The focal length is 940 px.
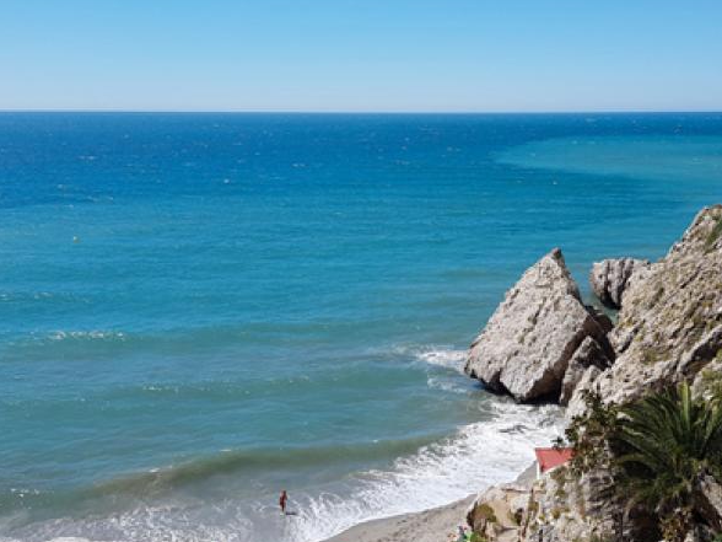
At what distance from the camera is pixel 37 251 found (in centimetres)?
7103

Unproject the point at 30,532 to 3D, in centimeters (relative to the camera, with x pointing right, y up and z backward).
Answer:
(-959, -761, -2806)

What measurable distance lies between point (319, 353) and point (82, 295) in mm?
18946

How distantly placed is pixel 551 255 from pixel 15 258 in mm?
42258

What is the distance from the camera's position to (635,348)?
2882cm

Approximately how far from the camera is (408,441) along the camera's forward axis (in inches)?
1319

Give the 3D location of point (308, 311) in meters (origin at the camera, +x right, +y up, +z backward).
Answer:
(-2.87, -2.25, -52.34)

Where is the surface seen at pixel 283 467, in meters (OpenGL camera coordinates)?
(-2.63, -6.68, -32.13)

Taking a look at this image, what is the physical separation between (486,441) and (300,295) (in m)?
25.1

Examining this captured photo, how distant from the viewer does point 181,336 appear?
157 ft

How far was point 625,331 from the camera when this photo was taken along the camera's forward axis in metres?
33.2

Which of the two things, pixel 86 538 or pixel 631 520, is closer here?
pixel 631 520

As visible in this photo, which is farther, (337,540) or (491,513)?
(337,540)

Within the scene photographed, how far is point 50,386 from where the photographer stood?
133 ft

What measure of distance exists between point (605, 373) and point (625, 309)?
19.5ft

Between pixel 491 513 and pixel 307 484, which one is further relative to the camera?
pixel 307 484

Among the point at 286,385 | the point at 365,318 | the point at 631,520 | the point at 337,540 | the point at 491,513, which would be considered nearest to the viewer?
the point at 631,520

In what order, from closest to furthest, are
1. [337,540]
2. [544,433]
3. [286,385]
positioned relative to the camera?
[337,540]
[544,433]
[286,385]

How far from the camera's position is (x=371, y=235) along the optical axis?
255ft

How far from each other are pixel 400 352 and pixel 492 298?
11.2m

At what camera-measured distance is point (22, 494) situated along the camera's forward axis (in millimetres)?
30420

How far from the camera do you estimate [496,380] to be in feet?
124

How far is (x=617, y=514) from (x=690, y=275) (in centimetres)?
1582
